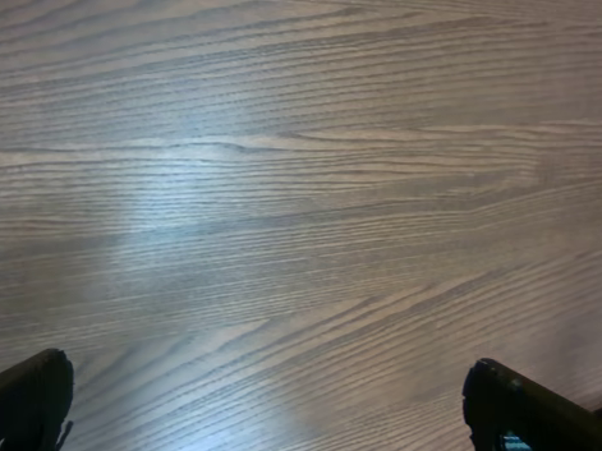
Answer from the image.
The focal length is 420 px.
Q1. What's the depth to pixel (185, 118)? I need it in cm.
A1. ~33.9 cm

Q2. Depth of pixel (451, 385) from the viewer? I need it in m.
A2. ~0.457 m

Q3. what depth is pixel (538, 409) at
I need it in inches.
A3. ~2.9 in

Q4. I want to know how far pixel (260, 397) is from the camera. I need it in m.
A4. ~0.366 m

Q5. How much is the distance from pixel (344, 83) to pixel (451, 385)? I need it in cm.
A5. ~33.5 cm

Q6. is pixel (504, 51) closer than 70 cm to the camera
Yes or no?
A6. Yes

